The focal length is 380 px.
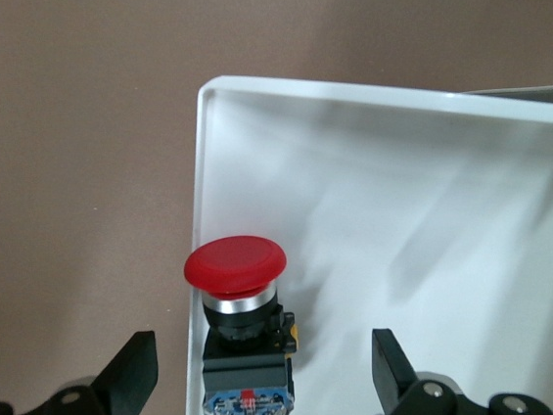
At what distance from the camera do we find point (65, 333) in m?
0.346

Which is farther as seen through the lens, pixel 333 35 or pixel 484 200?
pixel 333 35

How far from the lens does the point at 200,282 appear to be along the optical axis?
0.449 ft

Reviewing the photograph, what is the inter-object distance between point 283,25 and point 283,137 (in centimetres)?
16.4

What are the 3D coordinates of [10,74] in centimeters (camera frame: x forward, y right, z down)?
(28.5, -19.9, -9.9)

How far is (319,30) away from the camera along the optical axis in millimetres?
276

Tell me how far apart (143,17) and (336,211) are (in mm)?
216

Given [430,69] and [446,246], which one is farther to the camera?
[430,69]

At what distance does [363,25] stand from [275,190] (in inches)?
7.27

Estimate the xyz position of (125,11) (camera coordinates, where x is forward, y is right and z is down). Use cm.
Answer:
(27.3, -10.9, -14.2)

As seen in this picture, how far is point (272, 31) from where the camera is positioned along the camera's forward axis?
0.277 metres

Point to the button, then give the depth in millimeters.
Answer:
(238, 302), 136 millimeters

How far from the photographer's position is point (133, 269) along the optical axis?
1.084ft

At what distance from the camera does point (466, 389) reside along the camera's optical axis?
0.612 ft

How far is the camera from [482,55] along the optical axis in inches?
11.05

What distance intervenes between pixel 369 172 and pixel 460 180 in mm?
39

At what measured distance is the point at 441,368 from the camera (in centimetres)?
18.6

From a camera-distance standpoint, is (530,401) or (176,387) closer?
(530,401)
